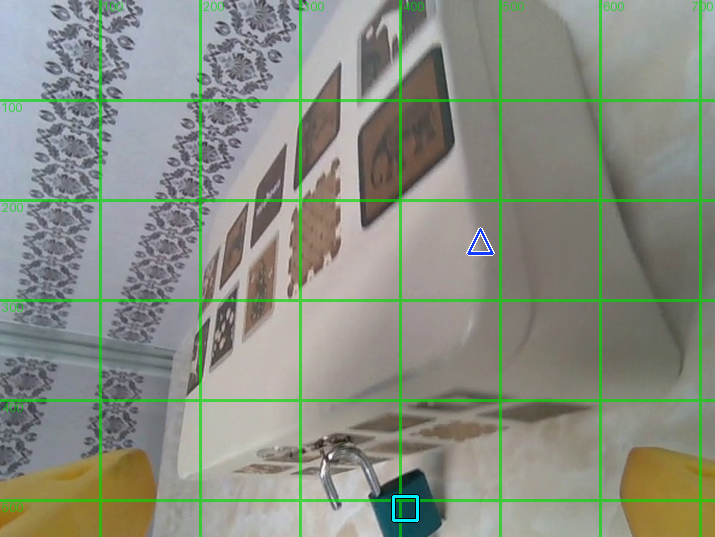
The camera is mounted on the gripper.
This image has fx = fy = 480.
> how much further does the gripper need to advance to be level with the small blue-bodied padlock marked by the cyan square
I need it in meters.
0.063 m
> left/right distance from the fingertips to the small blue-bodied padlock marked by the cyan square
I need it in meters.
Right 0.007 m
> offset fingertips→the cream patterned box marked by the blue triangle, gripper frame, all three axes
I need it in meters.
Right 0.019 m, up 0.040 m, forward 0.022 m
